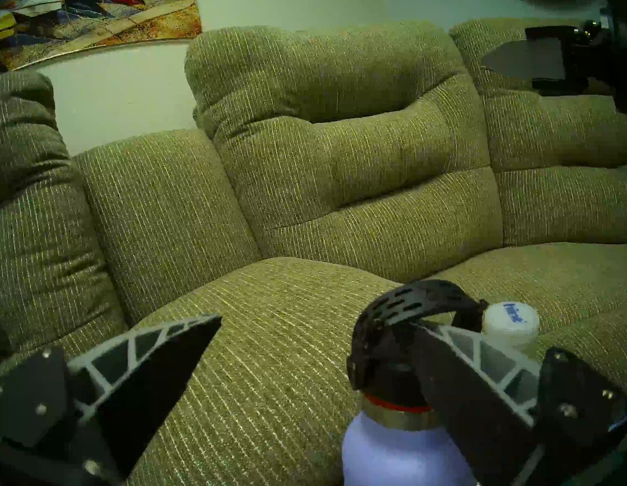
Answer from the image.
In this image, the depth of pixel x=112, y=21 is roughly 59.9 cm.
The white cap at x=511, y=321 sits 15.5 cm from the camera.
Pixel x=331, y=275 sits 35.3 cm from the camera.
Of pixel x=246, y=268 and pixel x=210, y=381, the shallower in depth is pixel x=210, y=381.
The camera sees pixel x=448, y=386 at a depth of 7.5 cm.
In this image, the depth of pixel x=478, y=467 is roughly 5.9 cm.
